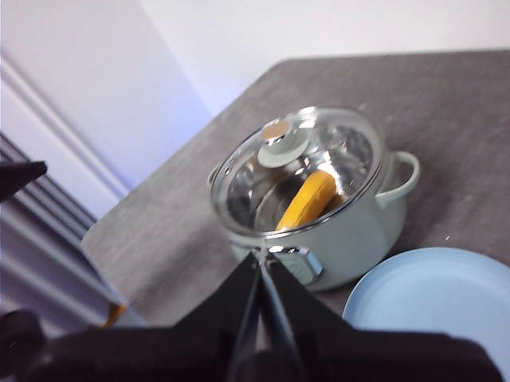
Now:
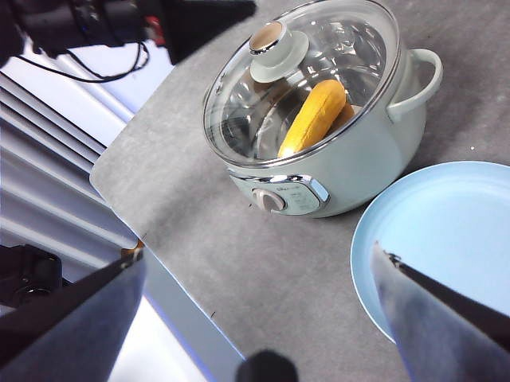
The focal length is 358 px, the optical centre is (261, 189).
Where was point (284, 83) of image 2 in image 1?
[284, 170]
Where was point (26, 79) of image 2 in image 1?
[30, 146]
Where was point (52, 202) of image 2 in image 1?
[26, 269]
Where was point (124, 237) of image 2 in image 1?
[93, 314]
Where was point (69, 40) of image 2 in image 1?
moved
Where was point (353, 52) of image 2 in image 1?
[344, 150]
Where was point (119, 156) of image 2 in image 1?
[114, 225]
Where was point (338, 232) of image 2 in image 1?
[328, 306]
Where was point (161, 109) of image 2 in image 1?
[162, 184]
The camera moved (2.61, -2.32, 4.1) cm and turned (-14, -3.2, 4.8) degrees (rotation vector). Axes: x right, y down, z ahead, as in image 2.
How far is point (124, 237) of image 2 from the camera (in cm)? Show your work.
In image 1: (93, 314)
Lens distortion: small
Corrected for the turn = (93, 314) rotated by (14, 3.2, -4.8) degrees = (132, 232)
Shift in x = 132 − 124 = 8 px, too small to triangulate
Depth ≈ 176.0 cm
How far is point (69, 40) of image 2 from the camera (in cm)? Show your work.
In image 1: it moved, so can't triangulate
Depth ≈ 33.6 cm
